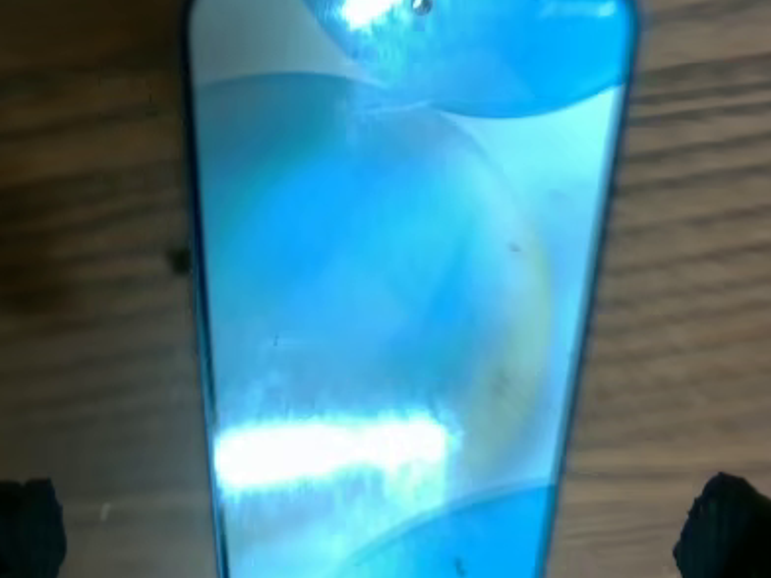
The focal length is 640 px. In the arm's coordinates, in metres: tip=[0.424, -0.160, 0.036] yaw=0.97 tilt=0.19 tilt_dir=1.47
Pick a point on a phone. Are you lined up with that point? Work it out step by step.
Phone: at (406, 87)
Spot straight below the gripper: (313, 392)
Error right in the picture ~ 0.017 m
Error up in the picture ~ 0.059 m
Picture right, in the arm's axes = (cos(yaw), sin(yaw)) = (cos(0.97), sin(0.97)) = (0.565, 0.825)
Picture up, in the arm's axes = (-sin(yaw), cos(yaw)) = (-0.825, 0.565)
Move = error right * picture right + error up * picture up = 0.017 * (0.565, 0.825) + 0.059 * (-0.825, 0.565) = (-0.039, 0.047) m
New position = tip + move = (0.424, -0.160) + (-0.039, 0.047) = (0.385, -0.113) m
Length of the move = sqrt((-0.039)**2 + 0.047**2) = 0.061 m
Lined up (within 0.02 m)? 0.061 >= 0.02, so no
